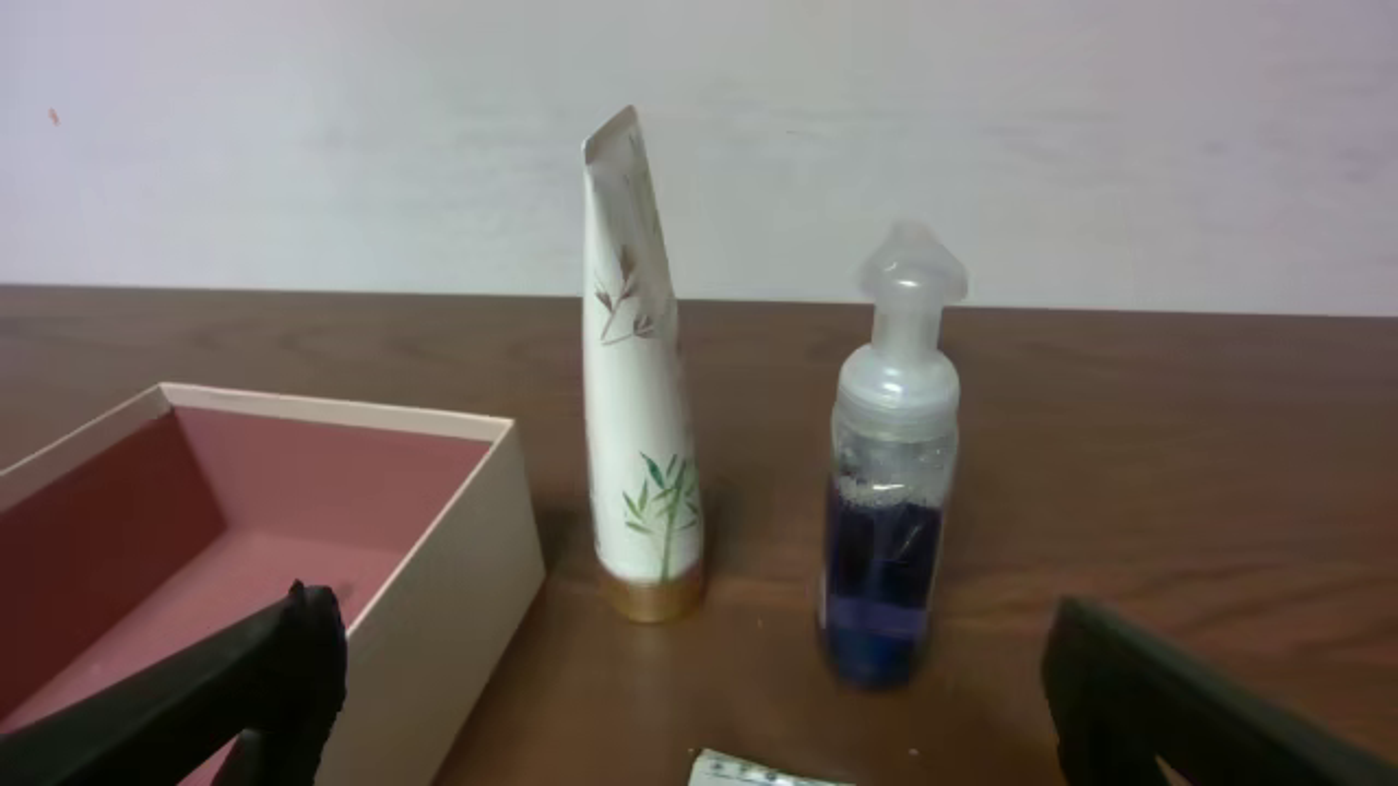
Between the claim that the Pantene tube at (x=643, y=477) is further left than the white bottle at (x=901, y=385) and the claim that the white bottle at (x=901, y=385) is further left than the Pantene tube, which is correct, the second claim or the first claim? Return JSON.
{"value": "the first claim"}
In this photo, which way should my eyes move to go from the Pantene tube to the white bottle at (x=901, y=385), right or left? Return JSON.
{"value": "right"}
